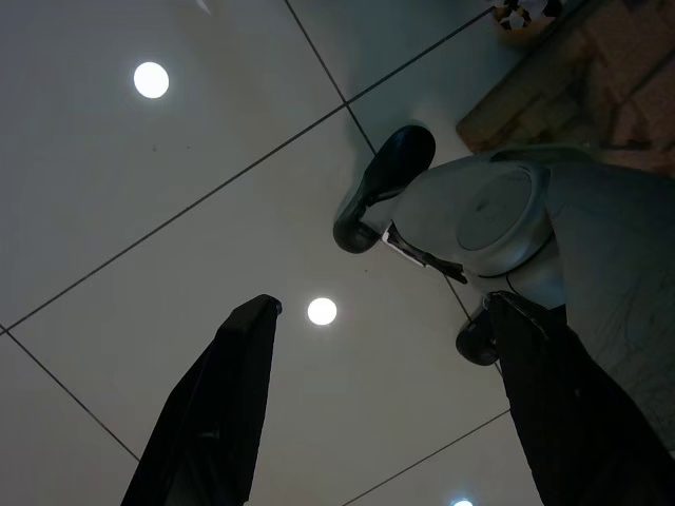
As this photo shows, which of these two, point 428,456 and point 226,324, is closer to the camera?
point 226,324

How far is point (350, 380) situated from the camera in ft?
2.25

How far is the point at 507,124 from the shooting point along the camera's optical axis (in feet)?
1.73

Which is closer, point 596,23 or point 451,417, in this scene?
point 596,23

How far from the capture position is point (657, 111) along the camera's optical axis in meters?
0.48

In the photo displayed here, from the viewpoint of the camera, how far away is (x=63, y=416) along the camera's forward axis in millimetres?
676

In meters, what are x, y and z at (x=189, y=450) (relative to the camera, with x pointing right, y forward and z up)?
(-0.023, 0.064, -0.030)

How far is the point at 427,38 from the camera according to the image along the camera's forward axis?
545mm

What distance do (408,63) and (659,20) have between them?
0.880 ft

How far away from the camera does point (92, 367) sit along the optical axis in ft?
2.17

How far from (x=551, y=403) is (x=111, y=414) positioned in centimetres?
76.4

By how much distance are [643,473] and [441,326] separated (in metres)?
0.62

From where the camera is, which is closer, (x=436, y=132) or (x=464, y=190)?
(x=464, y=190)

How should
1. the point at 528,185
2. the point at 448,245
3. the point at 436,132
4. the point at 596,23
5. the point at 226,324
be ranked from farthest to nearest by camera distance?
the point at 436,132
the point at 596,23
the point at 448,245
the point at 528,185
the point at 226,324

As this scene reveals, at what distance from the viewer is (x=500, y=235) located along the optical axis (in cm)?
23.1

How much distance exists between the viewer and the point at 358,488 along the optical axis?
742 millimetres

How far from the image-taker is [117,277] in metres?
0.63

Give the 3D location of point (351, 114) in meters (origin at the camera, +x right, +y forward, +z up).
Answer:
(0.014, 0.579, 0.185)

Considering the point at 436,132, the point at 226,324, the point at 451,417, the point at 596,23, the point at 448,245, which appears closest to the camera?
the point at 226,324

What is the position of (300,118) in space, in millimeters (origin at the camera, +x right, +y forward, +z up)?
(-55, 572, 178)

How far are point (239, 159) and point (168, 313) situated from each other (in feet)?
0.84

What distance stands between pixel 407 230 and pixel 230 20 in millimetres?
362

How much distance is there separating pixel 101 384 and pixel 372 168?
20.98 inches
